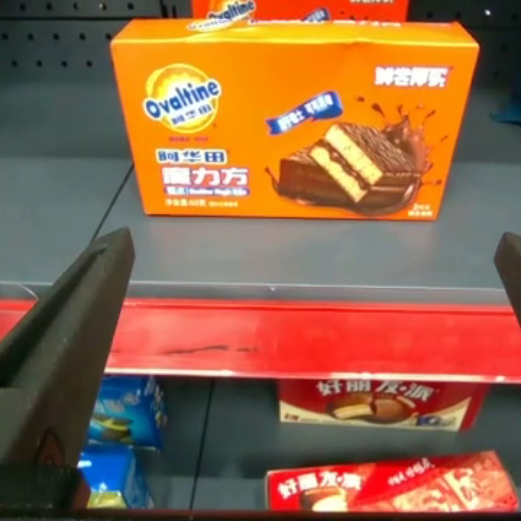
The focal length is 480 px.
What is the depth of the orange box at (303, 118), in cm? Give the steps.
True span ≈ 17.0 cm
Edges: (125, 115), (461, 121)
Apparent span = √((461 - 125)² + (121 - 115)²) = 336 px
Distance from the camera = focal length · true span / apparent span = 480 · 17.0 / 336 = 24.3 cm
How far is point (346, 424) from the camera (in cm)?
61.8
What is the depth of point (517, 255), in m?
0.114
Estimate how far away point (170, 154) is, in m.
0.255
